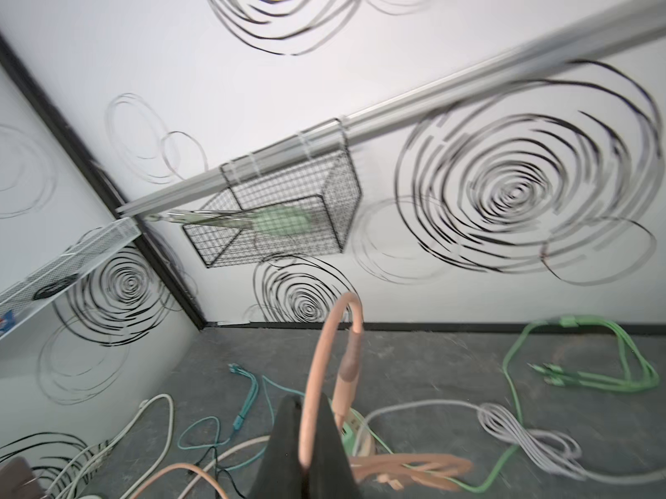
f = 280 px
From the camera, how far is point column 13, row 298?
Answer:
48.4 centimeters
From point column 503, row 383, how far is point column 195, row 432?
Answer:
60.2 centimeters
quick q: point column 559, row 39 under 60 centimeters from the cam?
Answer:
yep
